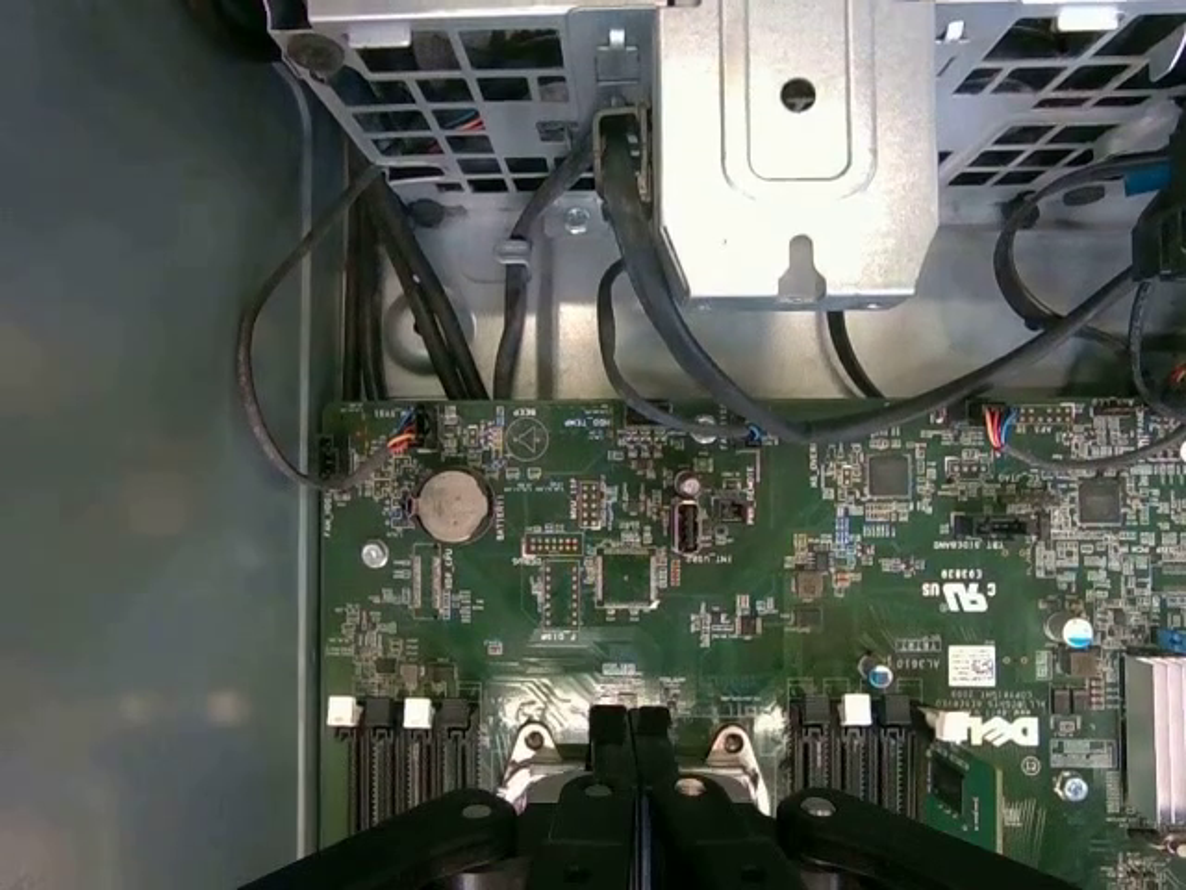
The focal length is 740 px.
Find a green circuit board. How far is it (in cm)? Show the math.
Position in the image: (723, 583)
Edge pixels: (324, 531), (1121, 663)
Size in the image = √((1121 - 324)² + (663 - 531)²) = 808 px
Actual size ≈ 22.7 cm
Depth = focal length × actual size / size in the image = 740 × 22.7 / 808 = 20.8 cm
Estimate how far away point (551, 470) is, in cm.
21.0
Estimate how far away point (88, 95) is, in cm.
12.2
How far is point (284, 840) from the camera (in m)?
0.195
